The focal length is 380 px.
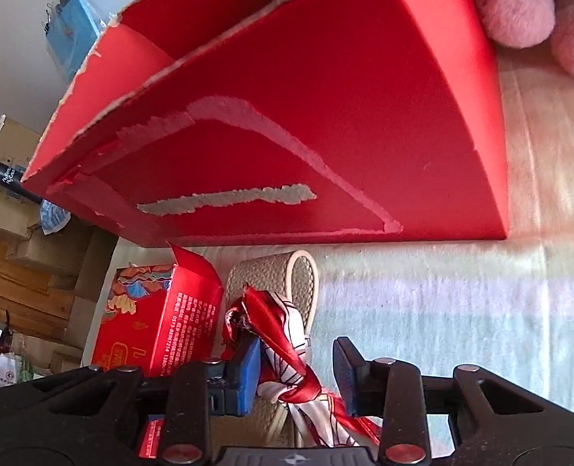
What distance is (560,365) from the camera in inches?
3.97

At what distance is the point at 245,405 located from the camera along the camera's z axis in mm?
92

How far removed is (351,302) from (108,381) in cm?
11.4

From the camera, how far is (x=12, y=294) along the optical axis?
5.730 feet

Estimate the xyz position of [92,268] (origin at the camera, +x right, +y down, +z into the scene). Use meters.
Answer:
(-0.629, 0.108, 1.116)

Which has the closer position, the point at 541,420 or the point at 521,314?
the point at 541,420

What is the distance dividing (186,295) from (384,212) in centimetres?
10.5

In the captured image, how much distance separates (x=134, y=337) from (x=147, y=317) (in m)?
0.014

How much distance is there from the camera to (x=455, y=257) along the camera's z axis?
14.3 cm

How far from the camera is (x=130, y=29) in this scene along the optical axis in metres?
0.255

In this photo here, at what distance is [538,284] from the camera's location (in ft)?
0.382

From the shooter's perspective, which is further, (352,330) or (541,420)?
(352,330)

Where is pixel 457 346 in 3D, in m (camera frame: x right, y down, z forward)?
(0.065, 0.043, 0.130)

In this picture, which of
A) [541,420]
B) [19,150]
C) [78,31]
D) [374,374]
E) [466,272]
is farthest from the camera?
[19,150]

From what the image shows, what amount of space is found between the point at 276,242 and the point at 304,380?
0.308 ft

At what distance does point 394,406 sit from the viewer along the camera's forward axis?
0.227ft

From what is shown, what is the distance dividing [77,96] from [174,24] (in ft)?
0.293

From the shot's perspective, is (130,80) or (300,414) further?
(130,80)

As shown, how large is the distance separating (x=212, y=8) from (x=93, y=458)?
266 millimetres

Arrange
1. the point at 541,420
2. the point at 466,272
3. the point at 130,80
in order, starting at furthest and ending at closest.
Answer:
the point at 130,80 > the point at 466,272 > the point at 541,420

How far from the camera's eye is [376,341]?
0.152 metres

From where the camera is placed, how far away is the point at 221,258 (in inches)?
9.14

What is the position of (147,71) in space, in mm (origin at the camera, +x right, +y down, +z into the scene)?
(-114, -133, 278)
